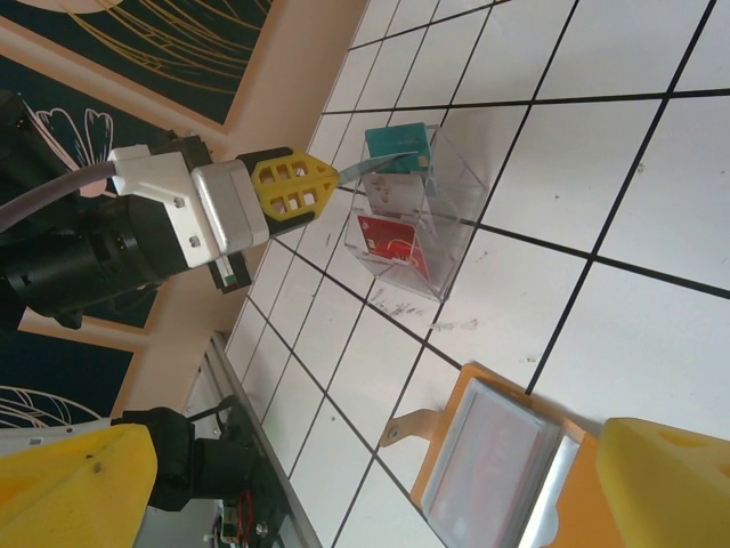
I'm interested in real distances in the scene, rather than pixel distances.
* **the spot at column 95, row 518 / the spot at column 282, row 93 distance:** 28.4 inches
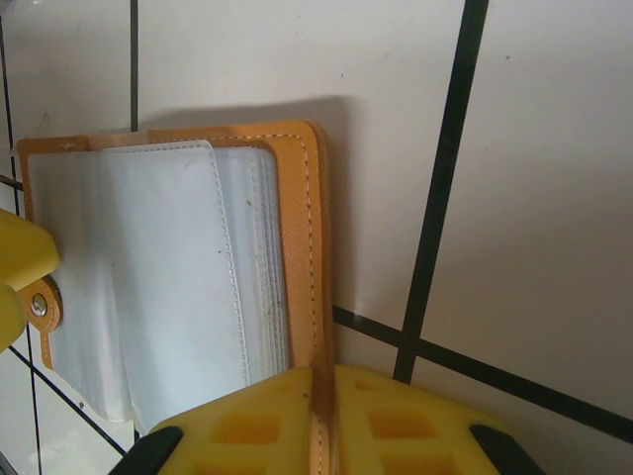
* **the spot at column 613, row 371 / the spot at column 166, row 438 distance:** 2.8 inches
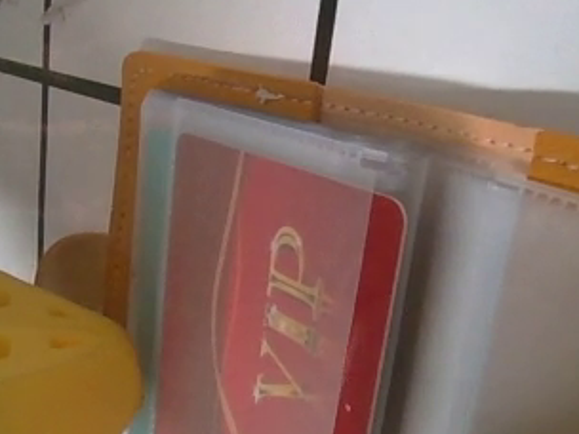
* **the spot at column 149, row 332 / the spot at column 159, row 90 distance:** 1.8 inches
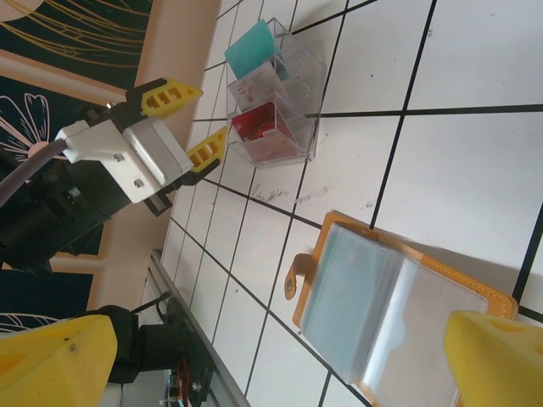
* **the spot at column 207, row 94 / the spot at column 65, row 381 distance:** 23.6 inches
